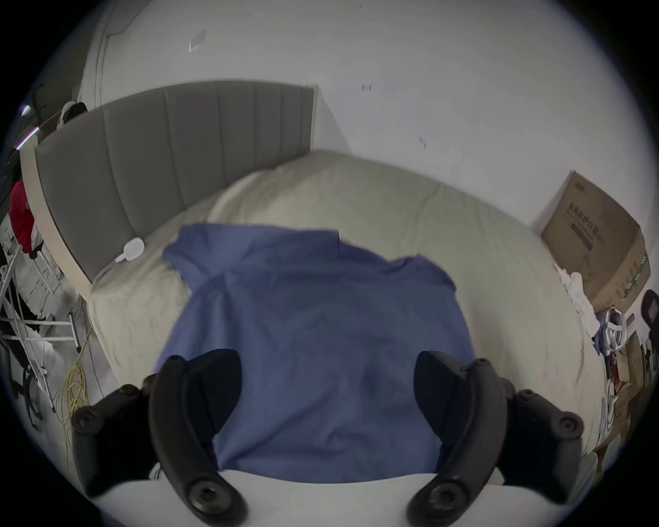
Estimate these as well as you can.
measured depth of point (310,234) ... 34.5 centimeters.
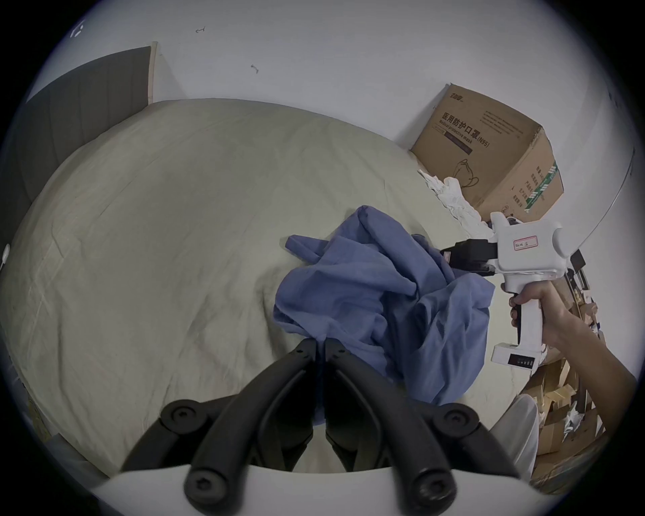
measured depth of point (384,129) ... 84.2 centimeters.
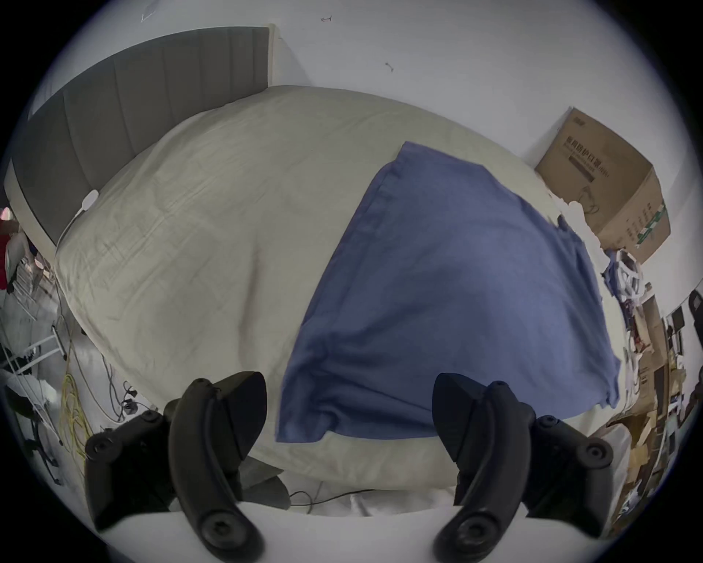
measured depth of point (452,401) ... 7.7 centimeters.
